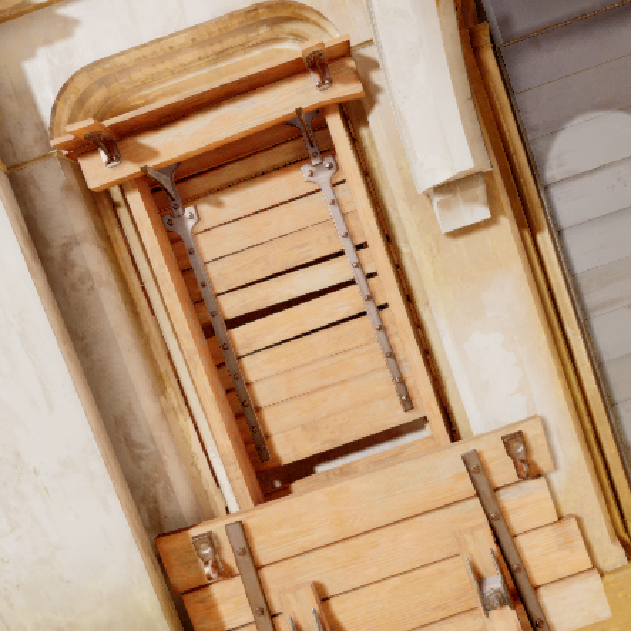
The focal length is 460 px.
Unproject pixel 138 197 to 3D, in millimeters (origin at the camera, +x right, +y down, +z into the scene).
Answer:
(-949, -651, 2645)

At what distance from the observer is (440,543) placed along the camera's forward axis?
2502 millimetres

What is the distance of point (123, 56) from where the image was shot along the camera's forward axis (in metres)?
2.61

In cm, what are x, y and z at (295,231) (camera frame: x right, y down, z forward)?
(-10, -50, 275)

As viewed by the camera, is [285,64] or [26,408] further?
[26,408]

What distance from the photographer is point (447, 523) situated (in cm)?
249

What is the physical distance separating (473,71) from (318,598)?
3085 millimetres

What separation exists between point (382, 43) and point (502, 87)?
2.73 feet

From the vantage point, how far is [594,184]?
2.49 metres

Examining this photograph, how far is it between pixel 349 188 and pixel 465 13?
1.21 m

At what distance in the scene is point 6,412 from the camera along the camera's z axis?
2.53 metres

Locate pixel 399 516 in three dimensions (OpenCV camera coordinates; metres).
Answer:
(0.48, 1.13, 2.52)

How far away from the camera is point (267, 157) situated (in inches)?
107

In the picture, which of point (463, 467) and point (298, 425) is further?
point (298, 425)

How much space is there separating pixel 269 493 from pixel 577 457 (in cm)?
183

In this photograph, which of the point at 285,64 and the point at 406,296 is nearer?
the point at 285,64

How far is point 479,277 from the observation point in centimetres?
242

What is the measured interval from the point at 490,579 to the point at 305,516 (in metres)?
1.08

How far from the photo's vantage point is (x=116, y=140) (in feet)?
8.47

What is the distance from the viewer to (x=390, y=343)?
2.70 metres

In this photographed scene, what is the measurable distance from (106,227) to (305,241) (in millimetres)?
1126
